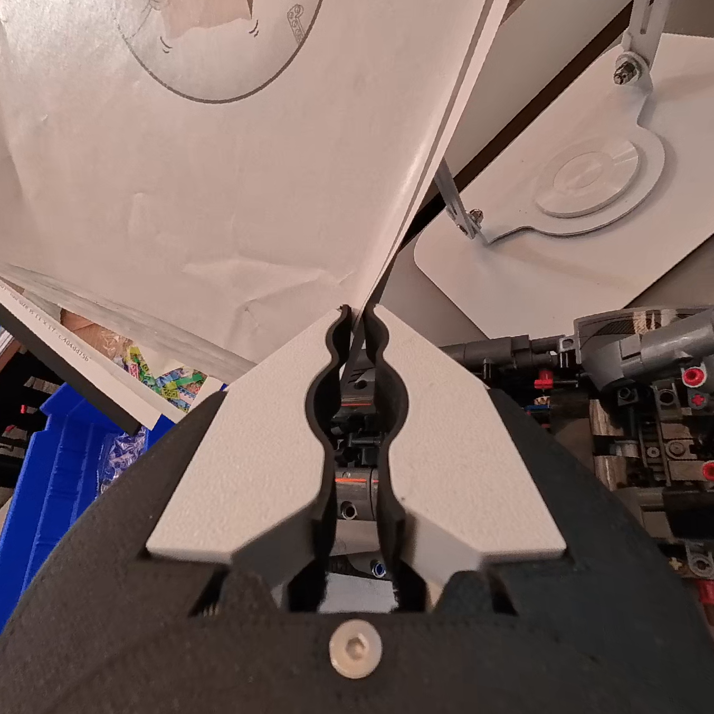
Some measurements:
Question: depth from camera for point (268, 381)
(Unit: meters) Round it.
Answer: 0.10 meters

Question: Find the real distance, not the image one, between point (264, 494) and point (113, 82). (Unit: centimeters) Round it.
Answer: 16 centimeters

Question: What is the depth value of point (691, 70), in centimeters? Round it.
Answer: 27 centimeters

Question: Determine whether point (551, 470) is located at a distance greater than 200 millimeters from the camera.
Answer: Nope

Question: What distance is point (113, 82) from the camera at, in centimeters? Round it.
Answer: 15 centimeters

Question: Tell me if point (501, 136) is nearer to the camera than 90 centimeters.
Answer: Yep

